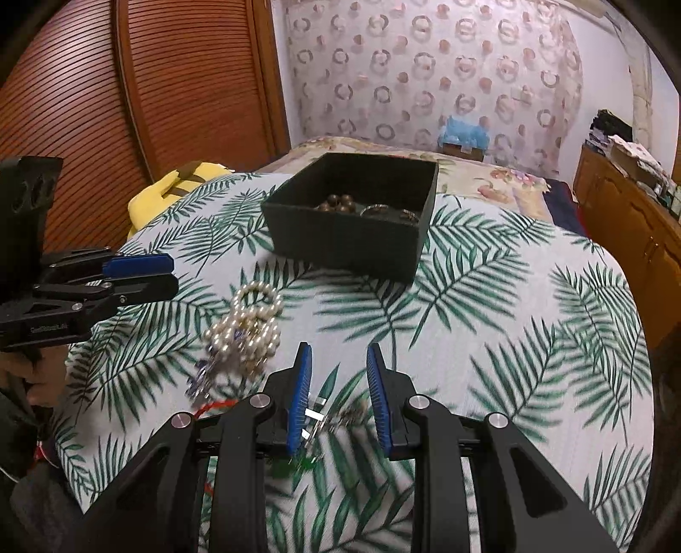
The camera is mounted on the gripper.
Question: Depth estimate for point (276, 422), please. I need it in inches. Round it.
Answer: Approx. 3 inches

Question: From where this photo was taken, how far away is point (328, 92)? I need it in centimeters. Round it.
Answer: Approx. 172 centimeters

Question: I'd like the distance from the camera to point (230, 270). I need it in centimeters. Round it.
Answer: Approx. 24 centimeters

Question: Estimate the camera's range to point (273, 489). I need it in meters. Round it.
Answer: Approx. 0.11 meters

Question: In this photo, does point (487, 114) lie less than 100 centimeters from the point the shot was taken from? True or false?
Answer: False

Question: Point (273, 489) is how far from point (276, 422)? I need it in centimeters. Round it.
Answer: Approx. 8 centimeters

